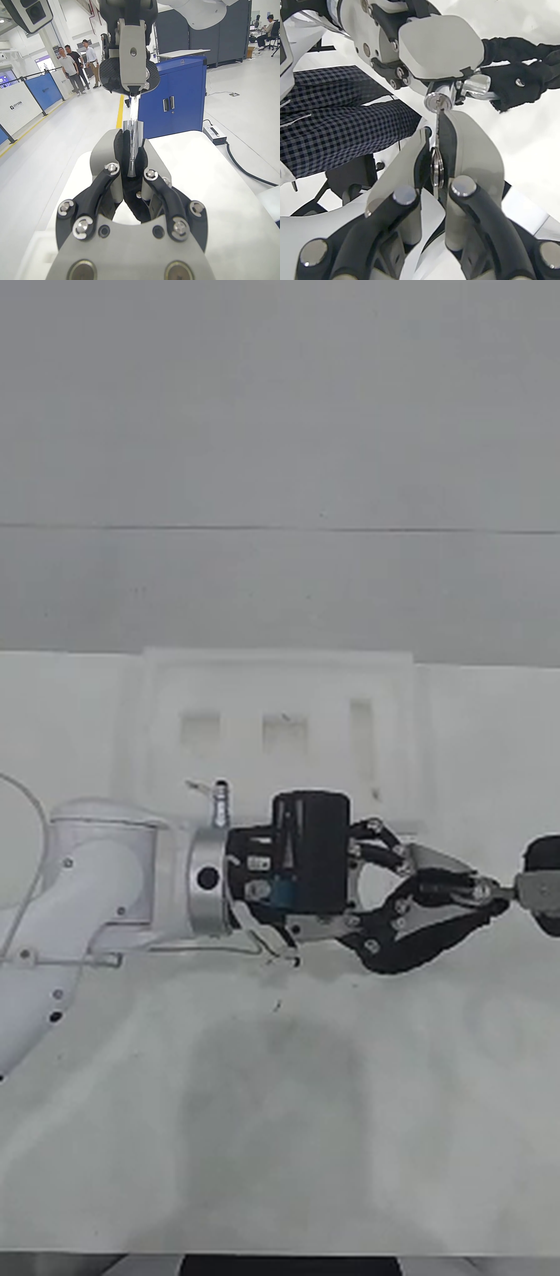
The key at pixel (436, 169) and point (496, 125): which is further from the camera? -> point (496, 125)
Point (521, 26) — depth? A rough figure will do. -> 365mm
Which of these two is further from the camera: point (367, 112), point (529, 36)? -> point (367, 112)
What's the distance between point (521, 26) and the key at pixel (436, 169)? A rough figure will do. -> 359mm
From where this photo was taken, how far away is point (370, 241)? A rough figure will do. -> 74mm
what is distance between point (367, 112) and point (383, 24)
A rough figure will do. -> 796mm
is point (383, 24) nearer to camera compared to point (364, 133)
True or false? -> true
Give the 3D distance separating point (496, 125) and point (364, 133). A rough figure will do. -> 569mm
